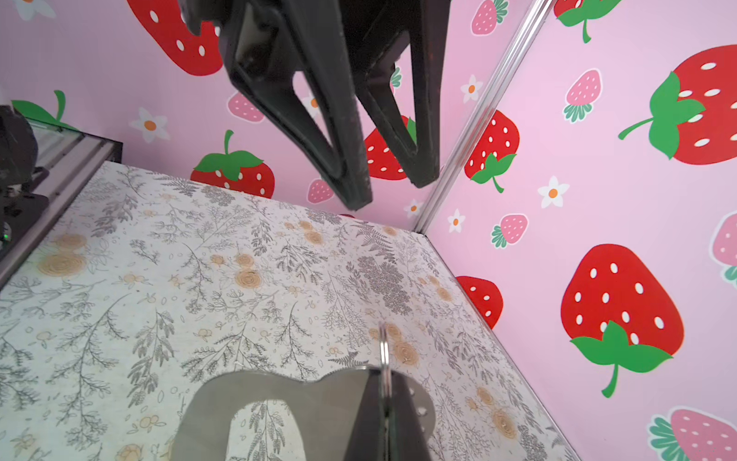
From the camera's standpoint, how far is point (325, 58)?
0.309 feet

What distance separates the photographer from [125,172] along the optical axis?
563 mm

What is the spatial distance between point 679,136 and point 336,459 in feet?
2.096

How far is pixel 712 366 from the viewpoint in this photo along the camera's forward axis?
38.2 centimetres

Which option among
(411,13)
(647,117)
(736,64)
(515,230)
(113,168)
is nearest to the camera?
(411,13)

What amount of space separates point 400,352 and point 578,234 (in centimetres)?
38.9

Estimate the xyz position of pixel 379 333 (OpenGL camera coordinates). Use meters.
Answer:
(0.019, -0.153, -0.501)

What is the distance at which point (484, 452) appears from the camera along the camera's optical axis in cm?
41.1

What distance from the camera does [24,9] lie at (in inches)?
19.29

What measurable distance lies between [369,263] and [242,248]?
0.246 meters

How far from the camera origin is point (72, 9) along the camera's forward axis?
503mm

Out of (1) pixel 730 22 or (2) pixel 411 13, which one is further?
(1) pixel 730 22

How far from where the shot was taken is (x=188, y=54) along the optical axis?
1.879ft

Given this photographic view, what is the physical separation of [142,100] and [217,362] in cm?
49.7

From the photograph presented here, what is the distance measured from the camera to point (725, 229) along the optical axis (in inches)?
15.30

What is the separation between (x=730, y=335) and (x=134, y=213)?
842mm

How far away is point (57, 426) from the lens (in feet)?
0.896

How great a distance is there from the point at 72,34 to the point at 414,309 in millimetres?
719

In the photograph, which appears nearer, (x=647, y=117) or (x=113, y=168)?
(x=647, y=117)

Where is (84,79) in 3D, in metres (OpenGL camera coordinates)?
(-0.485, 0.244, -0.553)

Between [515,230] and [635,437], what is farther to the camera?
[515,230]

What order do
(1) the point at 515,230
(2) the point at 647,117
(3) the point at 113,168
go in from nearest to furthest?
(2) the point at 647,117 → (3) the point at 113,168 → (1) the point at 515,230

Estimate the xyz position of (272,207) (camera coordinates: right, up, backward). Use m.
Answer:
(-0.201, 0.048, -0.673)
